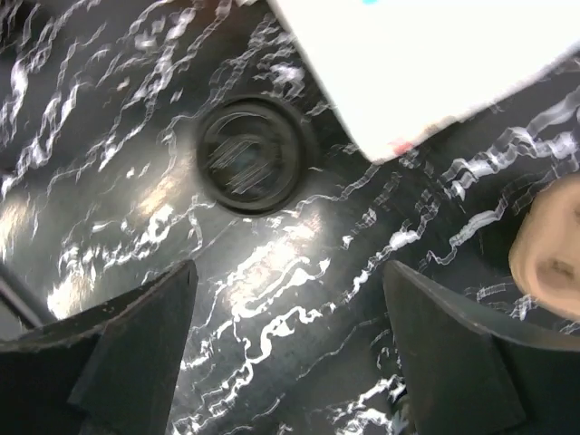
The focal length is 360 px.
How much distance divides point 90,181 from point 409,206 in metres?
0.34

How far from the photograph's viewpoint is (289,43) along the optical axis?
33.3 cm

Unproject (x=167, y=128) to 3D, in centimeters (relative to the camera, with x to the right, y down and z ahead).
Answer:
(-13.0, -9.6, 36.4)

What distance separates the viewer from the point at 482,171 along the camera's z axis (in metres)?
0.33

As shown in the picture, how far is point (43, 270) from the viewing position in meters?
0.41

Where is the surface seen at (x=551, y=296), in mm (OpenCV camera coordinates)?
(202, 59, 275)

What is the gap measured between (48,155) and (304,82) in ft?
0.96

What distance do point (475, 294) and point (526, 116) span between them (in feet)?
0.56

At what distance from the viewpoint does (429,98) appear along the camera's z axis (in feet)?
0.95

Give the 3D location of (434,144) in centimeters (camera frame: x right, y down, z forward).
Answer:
(13.1, -7.1, 32.9)

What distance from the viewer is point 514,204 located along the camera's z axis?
0.33m

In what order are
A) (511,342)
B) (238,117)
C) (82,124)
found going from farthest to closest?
(82,124), (238,117), (511,342)

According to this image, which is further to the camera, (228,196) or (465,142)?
(465,142)

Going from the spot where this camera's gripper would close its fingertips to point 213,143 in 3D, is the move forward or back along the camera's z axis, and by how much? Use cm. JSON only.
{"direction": "forward", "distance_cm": 9.5}

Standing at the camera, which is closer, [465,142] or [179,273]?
[179,273]

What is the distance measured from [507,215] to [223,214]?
275mm

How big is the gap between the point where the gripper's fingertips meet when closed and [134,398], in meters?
0.07

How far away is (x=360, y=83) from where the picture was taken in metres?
0.31

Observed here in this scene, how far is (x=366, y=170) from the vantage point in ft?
1.12

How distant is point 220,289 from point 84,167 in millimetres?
200

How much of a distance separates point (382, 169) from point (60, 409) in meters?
0.32

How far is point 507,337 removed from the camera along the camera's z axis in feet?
0.23

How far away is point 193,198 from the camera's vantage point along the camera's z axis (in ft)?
1.22

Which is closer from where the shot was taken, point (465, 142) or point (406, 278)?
point (406, 278)

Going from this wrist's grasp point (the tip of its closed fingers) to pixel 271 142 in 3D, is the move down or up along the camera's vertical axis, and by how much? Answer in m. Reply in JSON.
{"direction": "up", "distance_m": 0.073}

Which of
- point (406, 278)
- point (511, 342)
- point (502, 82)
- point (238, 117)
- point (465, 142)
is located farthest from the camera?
point (465, 142)

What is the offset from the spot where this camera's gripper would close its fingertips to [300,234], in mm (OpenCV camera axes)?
(9, -6, 212)
